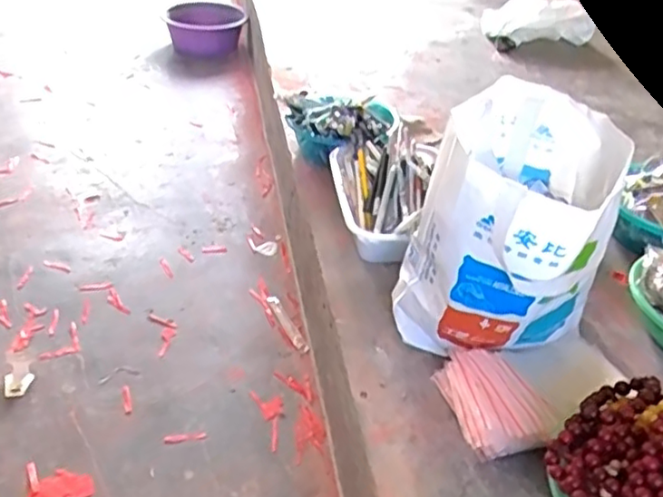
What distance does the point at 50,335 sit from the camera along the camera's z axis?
108.1cm

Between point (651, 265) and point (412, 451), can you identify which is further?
point (651, 265)

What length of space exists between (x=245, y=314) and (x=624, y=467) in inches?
27.74

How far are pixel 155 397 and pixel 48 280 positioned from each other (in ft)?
1.183

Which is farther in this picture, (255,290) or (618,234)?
(255,290)

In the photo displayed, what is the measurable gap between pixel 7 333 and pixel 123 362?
21.7 centimetres

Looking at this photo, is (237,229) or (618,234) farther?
(237,229)

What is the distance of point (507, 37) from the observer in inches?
70.70

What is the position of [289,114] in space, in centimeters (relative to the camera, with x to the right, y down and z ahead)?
(-8.1, -25.9, 123.3)

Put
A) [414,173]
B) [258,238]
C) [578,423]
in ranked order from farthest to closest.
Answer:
[258,238], [414,173], [578,423]

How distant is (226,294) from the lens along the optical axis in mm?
1209

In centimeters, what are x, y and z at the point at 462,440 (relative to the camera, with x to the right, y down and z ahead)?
(15.5, 22.9, 77.0)

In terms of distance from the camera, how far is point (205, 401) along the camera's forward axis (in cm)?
101.6

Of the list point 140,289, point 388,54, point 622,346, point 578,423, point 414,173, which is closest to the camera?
point 578,423

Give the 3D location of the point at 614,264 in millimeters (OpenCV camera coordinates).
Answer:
(460, 26, 1064)

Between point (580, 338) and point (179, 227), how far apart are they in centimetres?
83.1

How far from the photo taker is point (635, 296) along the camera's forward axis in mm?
920

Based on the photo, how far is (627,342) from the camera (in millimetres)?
929

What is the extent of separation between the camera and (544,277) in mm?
705

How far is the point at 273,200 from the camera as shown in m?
1.440

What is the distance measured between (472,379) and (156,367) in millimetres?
533

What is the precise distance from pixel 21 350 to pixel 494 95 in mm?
838

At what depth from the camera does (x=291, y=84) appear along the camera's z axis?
1.528 metres
